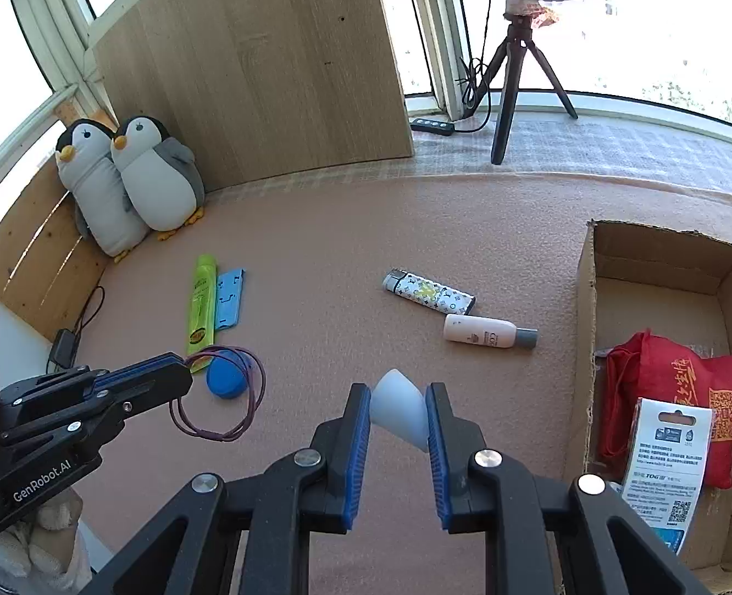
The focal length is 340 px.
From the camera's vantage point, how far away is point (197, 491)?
0.064m

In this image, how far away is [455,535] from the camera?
7.11 inches

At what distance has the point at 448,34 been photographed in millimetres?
358

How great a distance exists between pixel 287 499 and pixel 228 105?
53.7 centimetres

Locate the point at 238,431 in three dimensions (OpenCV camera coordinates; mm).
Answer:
(-115, 117, 269)

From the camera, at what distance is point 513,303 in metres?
0.266

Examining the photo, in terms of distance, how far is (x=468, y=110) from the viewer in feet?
1.435

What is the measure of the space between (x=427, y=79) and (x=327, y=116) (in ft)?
0.641

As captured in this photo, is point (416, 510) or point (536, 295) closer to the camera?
point (416, 510)

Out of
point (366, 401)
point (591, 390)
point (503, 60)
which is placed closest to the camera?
point (366, 401)

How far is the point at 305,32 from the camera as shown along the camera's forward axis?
0.331m

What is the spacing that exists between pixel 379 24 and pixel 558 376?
0.417 metres

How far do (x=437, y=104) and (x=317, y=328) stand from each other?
16.25 inches

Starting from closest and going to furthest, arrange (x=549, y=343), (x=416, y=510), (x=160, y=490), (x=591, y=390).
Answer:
1. (x=591, y=390)
2. (x=416, y=510)
3. (x=549, y=343)
4. (x=160, y=490)

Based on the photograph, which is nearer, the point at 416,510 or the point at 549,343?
the point at 416,510

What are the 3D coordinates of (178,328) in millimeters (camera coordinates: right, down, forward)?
(-238, 37, 381)

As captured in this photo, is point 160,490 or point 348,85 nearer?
point 160,490

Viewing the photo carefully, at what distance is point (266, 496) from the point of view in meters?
0.065

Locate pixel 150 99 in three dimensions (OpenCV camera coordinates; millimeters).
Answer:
(-395, -354, 441)

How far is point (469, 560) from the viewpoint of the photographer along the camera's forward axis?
167mm

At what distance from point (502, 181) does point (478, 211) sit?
61 mm

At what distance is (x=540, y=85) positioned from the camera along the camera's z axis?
0.421 m

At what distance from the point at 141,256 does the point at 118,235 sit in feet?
0.236
